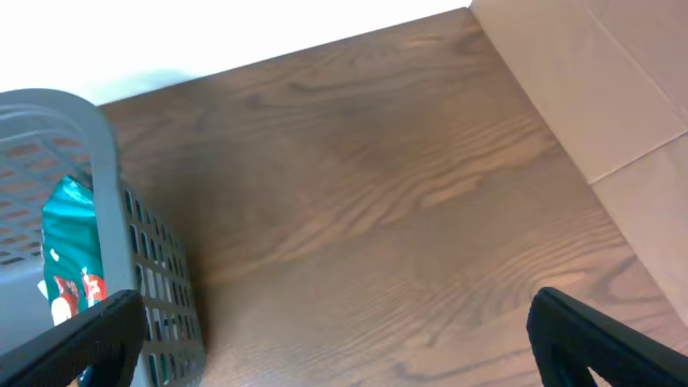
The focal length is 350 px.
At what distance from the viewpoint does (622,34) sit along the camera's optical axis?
0.445m

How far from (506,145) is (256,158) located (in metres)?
0.415

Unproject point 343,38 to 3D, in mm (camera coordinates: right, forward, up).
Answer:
(5, 653, 289)

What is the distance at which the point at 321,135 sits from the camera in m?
0.576

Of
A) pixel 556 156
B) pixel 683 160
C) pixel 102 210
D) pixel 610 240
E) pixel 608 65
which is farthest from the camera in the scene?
pixel 556 156

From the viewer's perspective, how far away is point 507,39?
628 millimetres

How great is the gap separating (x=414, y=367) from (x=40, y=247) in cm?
50.2

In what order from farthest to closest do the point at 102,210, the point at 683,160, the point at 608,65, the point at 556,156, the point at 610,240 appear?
the point at 556,156 > the point at 610,240 > the point at 608,65 > the point at 683,160 > the point at 102,210

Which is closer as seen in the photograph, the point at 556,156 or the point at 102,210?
the point at 102,210

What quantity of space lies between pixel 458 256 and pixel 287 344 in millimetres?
272

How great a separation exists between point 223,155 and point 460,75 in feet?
1.445

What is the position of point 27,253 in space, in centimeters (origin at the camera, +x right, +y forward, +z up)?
(-39.5, 43.6, -7.7)

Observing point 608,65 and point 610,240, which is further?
point 610,240

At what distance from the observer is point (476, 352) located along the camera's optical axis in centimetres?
46.6

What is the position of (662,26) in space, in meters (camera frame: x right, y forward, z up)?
(0.375, 0.404, 0.193)

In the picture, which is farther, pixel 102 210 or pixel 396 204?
pixel 396 204

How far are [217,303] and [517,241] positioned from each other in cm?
44.6

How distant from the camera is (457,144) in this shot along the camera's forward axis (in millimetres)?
581

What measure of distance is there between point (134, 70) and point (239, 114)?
17.2 cm

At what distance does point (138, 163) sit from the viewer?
0.546 meters

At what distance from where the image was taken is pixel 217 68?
0.607 meters

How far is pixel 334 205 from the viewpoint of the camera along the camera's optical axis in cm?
53.3

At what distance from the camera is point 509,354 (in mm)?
466
